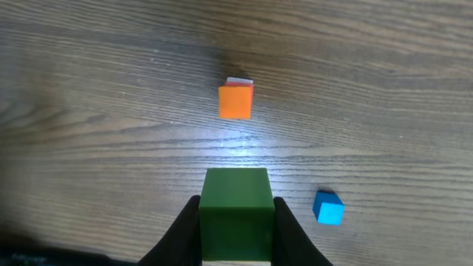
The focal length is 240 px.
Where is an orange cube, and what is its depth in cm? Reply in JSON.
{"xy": [236, 103], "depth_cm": 22.2}
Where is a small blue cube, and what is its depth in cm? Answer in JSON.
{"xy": [328, 208], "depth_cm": 26.9}
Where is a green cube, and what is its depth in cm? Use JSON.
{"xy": [236, 205], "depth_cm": 8.7}
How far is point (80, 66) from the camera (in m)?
0.275
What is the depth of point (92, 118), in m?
0.289
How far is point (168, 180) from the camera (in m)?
0.302
